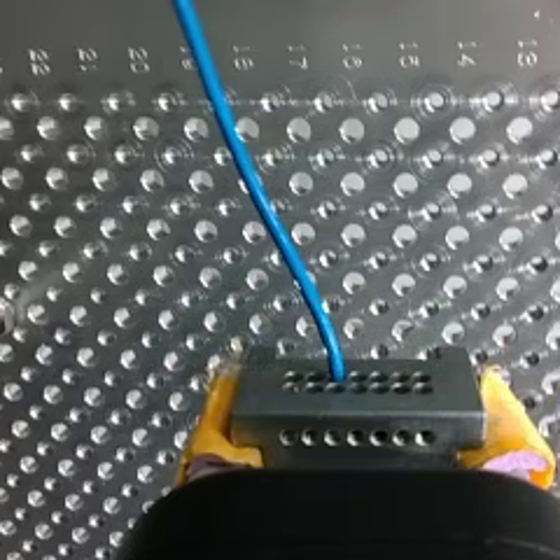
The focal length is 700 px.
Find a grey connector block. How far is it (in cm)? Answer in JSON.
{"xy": [362, 425], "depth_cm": 12.0}
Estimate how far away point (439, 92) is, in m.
0.249
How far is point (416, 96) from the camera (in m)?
0.251
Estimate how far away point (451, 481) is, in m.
0.088
